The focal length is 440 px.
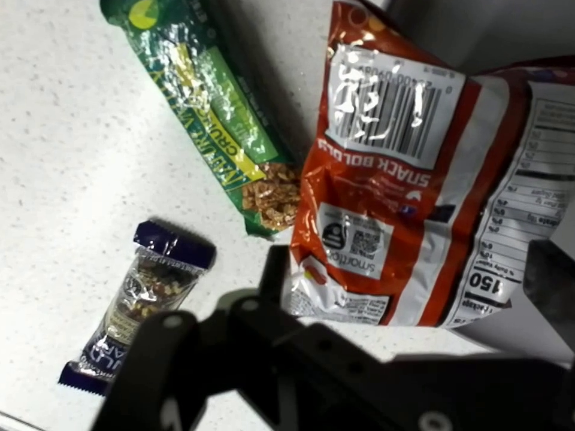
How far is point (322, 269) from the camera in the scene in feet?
0.555

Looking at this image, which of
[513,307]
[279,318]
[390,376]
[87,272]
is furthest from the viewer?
[87,272]

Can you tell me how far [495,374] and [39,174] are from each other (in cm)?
25.8

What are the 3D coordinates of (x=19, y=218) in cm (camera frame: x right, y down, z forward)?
(-16.1, 0.2, 28.1)

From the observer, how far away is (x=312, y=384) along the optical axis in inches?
3.41

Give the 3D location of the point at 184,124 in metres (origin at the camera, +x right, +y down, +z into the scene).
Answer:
(-0.046, -0.041, 0.203)

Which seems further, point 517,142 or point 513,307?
point 513,307

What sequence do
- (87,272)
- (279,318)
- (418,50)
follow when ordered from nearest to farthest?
(279,318) → (418,50) → (87,272)

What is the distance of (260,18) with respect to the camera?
0.195 metres

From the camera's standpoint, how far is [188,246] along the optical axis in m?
0.261

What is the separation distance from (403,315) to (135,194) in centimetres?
16.4

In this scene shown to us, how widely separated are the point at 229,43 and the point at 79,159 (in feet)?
0.386

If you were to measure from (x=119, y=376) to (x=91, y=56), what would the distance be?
6.98 inches

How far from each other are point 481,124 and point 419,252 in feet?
0.167

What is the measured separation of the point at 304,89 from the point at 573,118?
0.113m

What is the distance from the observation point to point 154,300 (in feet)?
0.896

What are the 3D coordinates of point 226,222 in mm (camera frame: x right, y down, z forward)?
(-34, 4, 254)

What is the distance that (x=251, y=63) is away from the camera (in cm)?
20.5

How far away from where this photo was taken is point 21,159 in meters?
0.259

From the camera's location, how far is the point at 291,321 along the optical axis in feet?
0.354

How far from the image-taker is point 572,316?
12.5cm

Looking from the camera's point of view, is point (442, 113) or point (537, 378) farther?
point (442, 113)

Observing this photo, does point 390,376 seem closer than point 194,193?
Yes
